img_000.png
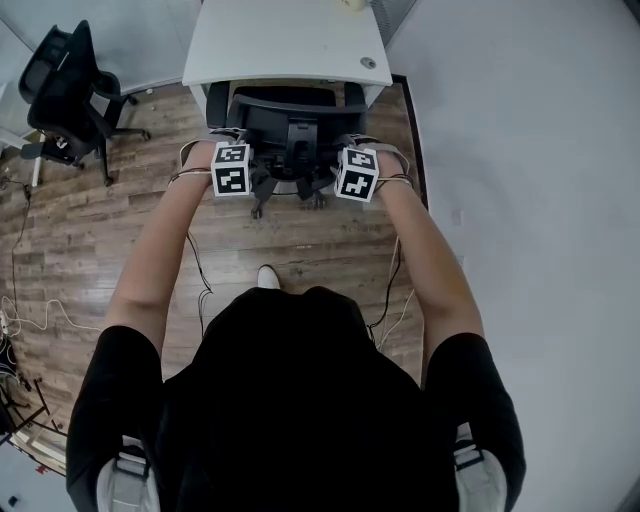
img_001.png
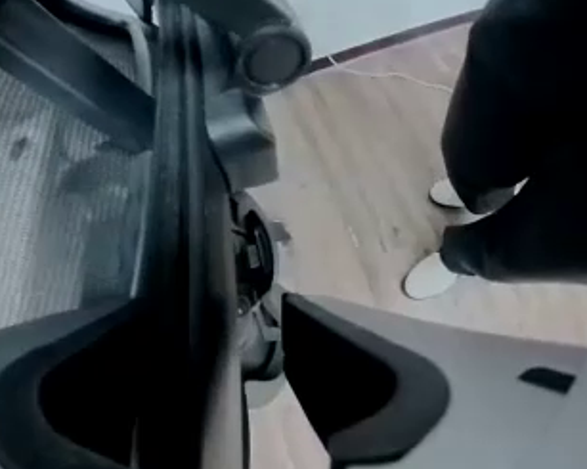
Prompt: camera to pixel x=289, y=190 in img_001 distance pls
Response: Close to 45.0in.

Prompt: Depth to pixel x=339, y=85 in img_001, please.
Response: About 50.1in from the camera.

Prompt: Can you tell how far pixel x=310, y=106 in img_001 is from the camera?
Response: Pixel x=310, y=106 in img_001 sits about 49.3in away.

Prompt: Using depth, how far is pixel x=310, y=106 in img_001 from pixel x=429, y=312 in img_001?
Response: It comes to 37.8in.

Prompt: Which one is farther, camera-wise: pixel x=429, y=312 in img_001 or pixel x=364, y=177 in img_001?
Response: Pixel x=364, y=177 in img_001 is farther.

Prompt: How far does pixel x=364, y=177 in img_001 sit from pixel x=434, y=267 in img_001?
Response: 16.4in or so.

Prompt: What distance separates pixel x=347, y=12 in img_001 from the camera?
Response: Depth: 43.4in.

